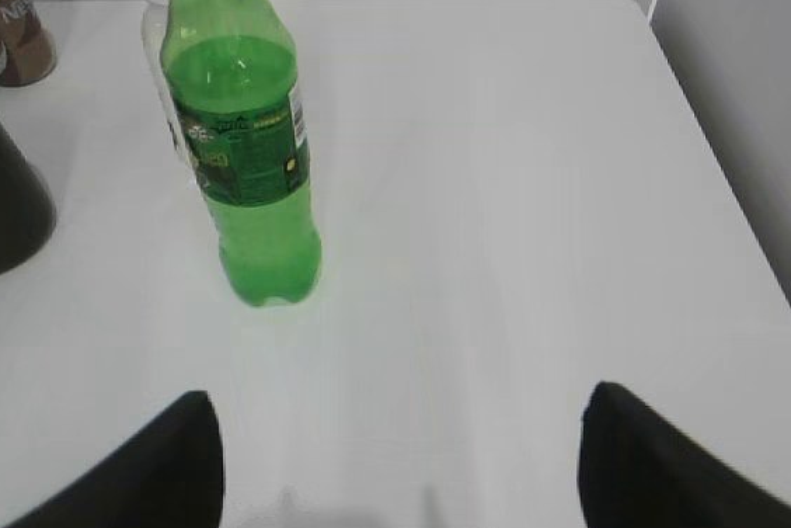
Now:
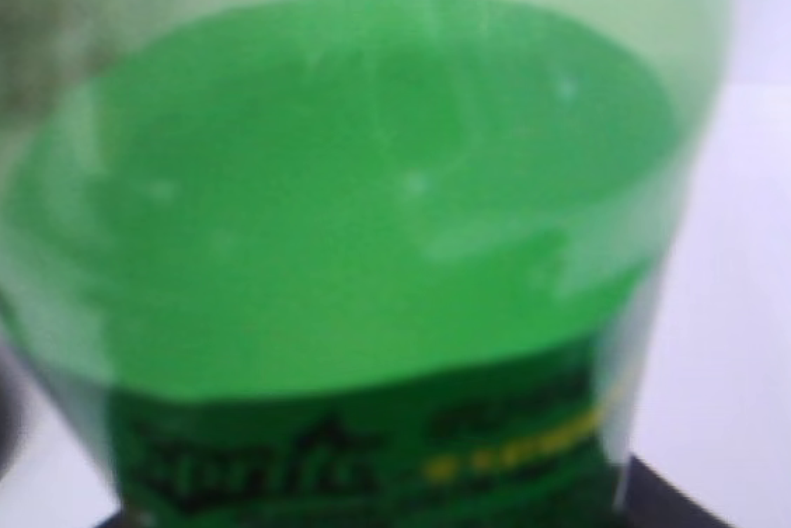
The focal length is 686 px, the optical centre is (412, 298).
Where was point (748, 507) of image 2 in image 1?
[383, 235]
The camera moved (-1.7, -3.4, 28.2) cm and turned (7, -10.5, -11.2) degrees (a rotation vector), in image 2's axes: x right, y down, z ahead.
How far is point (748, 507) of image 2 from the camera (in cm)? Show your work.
Same point in image 1: (383, 235)
Lens distortion: small
Corrected for the turn = (383, 235) rotated by (-7, 10.5, 11.2) degrees = (513, 326)
Parallax in x = 513 - 748 = -235 px
Pixels from centre = 513 - 412 = 101 px
Depth = (focal length * move right - pixels from centre * move ahead) / parallax = (686 * (-1.7) - 101 * 28.2) / (-235) = (-1166.2 - 2848.2) / (-235) = -4014.4 / (-235) = 17.1 cm
